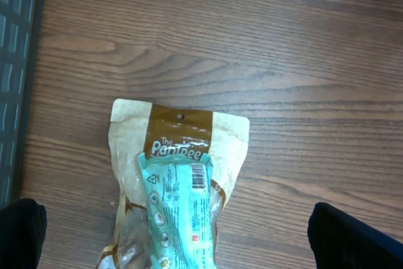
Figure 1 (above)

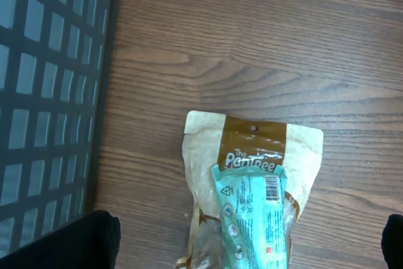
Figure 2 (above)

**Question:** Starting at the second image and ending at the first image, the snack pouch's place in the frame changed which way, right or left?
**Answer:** left

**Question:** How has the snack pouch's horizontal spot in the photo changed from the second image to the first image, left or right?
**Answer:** left

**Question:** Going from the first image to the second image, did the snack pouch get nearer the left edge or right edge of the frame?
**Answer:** right edge

